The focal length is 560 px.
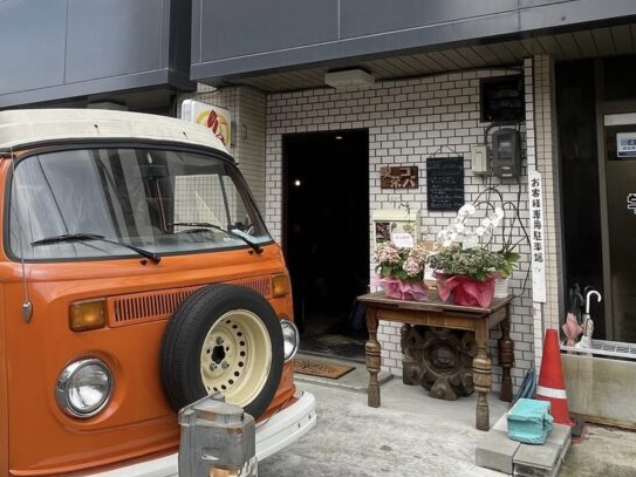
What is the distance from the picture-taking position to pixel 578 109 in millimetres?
5944

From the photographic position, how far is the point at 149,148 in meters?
3.25

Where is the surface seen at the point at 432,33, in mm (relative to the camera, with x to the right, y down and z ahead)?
(977, -1837, 5295)

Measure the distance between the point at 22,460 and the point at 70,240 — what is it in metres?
1.04

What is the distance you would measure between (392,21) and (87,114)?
337 centimetres

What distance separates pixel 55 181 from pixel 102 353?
966mm

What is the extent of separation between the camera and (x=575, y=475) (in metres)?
4.30

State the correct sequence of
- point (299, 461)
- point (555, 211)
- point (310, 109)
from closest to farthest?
point (299, 461) → point (555, 211) → point (310, 109)

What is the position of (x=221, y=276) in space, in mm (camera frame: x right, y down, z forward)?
(-544, 207, 3065)

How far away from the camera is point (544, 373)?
501cm

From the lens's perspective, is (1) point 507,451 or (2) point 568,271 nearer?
(1) point 507,451

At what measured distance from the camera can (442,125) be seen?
6.33 metres

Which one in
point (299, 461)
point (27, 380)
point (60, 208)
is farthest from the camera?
point (299, 461)

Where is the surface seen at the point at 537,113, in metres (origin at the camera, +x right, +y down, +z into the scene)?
(2.04, -1.21, 5.88)

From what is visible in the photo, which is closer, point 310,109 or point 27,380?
point 27,380

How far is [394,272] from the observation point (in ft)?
17.8

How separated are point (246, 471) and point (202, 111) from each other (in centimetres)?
464

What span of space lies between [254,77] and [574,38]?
3.12 m

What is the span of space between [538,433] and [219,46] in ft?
15.8

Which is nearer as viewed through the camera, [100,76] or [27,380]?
[27,380]

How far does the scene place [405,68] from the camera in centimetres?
618

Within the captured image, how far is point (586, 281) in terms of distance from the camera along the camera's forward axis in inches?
232

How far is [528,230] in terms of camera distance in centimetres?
586
